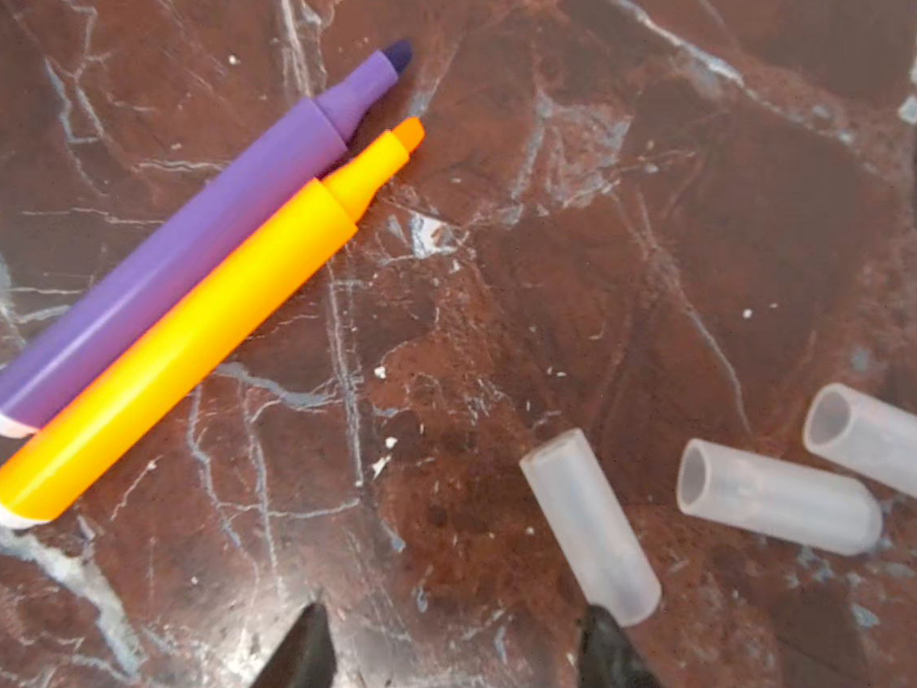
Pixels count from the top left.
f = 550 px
Suppose a hand passes sideways just in front of the lens, blocking the orange pen located at (72,450) earlier than the translucent pen cap located at (567,481). From which side, left or right, did it enter?
left
Numbering the items starting from the image's right edge, which gets number 1, the orange pen located at (72,450) or the purple pen located at (303,144)?
the purple pen
Of two statements, 'the purple pen located at (303,144) is left of the centre' and 'the purple pen located at (303,144) is right of the centre', which is true, the first or the second?
the first
